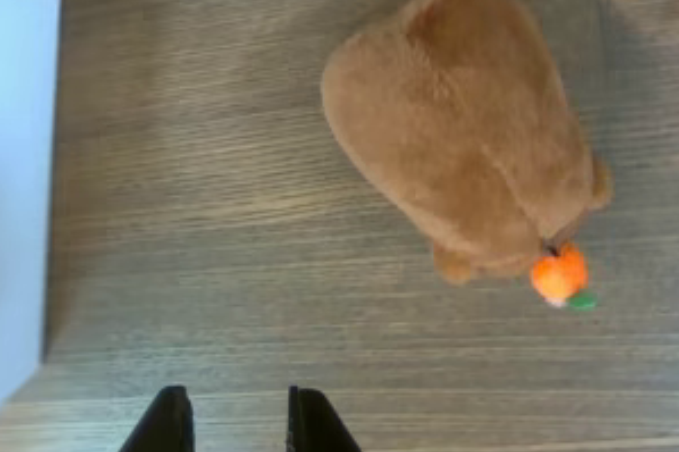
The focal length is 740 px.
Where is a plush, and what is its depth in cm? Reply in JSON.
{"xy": [450, 116], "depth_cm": 23.7}
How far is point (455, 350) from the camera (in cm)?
33.7
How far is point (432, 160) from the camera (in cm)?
24.4
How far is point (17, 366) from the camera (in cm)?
35.3
